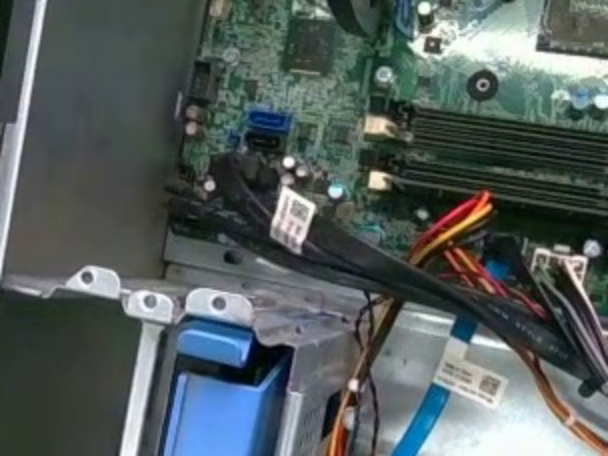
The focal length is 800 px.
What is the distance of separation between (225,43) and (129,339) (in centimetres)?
13.3

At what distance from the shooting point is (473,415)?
12.92 inches

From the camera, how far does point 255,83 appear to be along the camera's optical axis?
0.34 metres

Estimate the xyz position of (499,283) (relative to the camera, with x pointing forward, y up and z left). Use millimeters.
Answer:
(263, -18, -64)

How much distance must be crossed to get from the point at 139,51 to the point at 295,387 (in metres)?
0.14

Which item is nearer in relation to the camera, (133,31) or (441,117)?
(133,31)

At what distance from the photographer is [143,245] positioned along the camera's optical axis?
0.32 metres

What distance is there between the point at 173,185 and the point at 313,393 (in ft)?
0.43

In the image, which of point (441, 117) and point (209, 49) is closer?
point (441, 117)

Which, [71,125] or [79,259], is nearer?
[71,125]

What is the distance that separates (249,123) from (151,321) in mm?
155

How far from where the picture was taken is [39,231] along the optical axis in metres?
0.23

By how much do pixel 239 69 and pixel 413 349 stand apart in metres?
0.14

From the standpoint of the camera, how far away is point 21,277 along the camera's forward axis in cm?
21.0

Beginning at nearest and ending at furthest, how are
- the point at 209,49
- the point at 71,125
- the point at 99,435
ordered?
the point at 71,125
the point at 99,435
the point at 209,49

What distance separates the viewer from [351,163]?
1.084 feet

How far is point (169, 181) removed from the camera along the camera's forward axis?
332 millimetres

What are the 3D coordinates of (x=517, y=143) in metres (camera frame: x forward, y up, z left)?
(0.309, 0.032, -0.080)

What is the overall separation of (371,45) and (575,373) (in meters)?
0.15

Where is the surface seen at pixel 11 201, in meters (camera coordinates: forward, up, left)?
(0.195, 0.007, 0.073)

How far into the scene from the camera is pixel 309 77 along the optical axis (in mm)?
337

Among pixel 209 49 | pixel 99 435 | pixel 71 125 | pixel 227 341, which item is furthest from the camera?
pixel 209 49

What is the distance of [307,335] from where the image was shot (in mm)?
223
